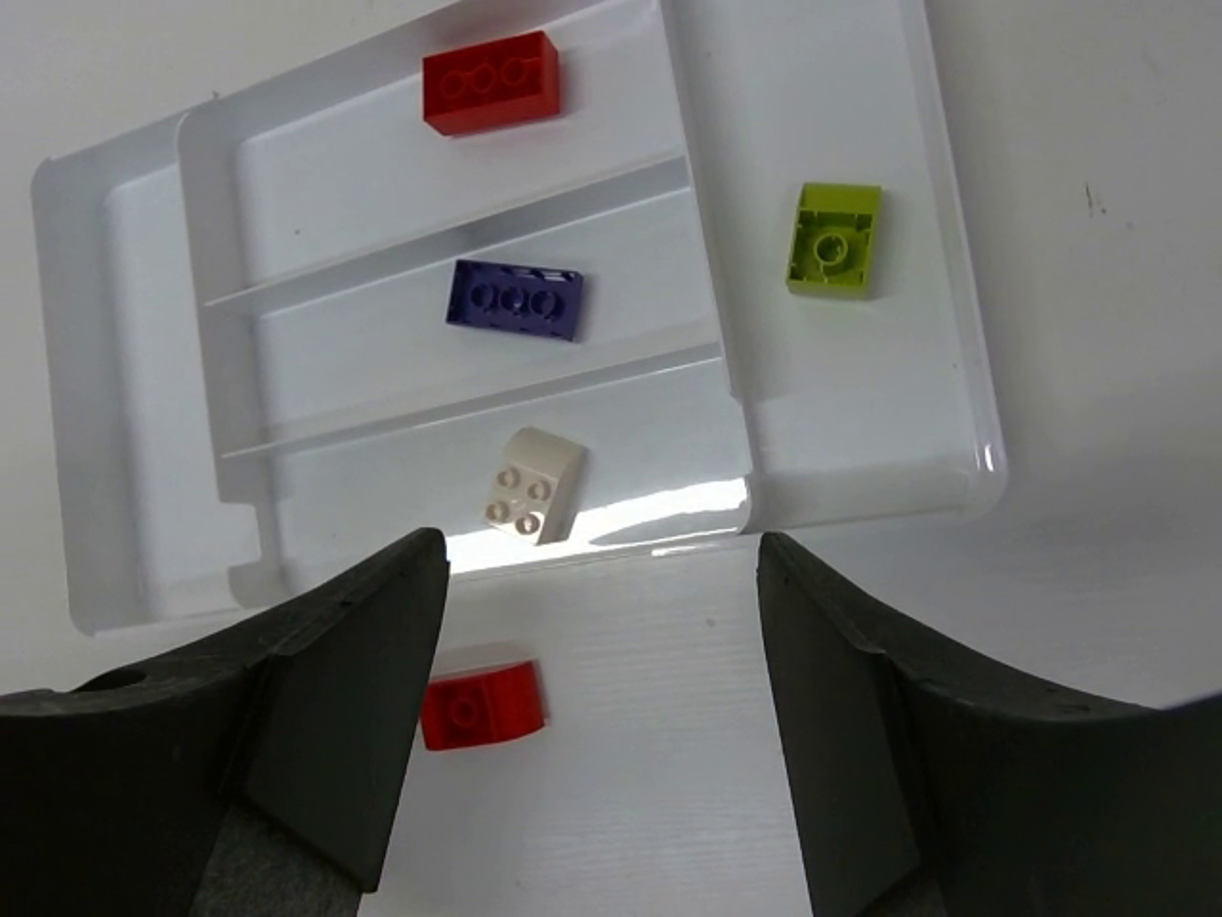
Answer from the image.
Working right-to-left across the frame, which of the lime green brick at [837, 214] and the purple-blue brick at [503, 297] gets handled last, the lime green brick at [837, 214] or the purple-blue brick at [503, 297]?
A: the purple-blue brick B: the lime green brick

A

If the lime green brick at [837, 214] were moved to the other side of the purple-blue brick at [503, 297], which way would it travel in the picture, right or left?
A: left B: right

A

